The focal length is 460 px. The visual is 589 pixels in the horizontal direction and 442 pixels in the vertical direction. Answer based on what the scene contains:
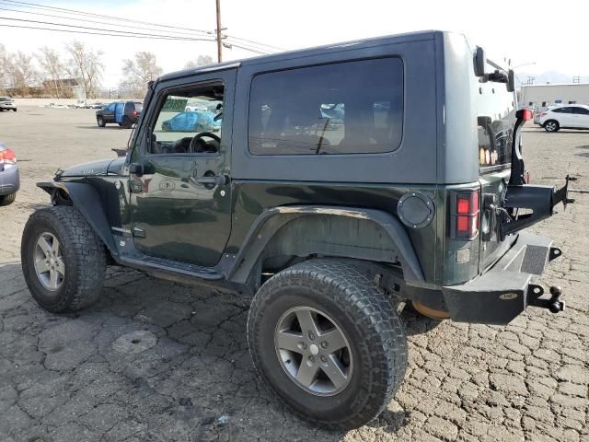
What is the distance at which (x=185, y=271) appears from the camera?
10.5ft

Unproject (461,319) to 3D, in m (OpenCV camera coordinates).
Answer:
(0.84, 0.50, 2.30)

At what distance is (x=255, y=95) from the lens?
9.25 ft

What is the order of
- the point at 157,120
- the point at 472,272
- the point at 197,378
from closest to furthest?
the point at 472,272 < the point at 197,378 < the point at 157,120

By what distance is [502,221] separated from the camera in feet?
9.05

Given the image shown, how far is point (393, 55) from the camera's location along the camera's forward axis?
229 centimetres

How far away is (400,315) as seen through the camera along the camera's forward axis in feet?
12.5

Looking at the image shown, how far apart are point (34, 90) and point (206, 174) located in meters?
88.9

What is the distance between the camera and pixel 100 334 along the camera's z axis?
3539 millimetres

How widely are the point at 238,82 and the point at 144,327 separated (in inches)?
82.3

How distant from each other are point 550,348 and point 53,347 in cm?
360

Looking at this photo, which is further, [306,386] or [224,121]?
[224,121]

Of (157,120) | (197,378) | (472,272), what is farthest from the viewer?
(157,120)

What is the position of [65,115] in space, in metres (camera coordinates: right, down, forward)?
(-20.47, -9.43, 40.78)

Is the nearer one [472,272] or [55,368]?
[472,272]

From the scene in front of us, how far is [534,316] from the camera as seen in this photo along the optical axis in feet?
12.4

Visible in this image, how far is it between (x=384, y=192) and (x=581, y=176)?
10.7 m

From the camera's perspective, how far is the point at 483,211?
2.40 m

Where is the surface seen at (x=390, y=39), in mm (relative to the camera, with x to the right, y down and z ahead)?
(486, -918, 2303)

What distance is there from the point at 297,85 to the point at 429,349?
2.08 meters

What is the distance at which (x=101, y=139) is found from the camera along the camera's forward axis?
20.6 meters

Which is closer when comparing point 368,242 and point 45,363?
point 368,242

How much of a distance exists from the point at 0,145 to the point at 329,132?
7143 mm
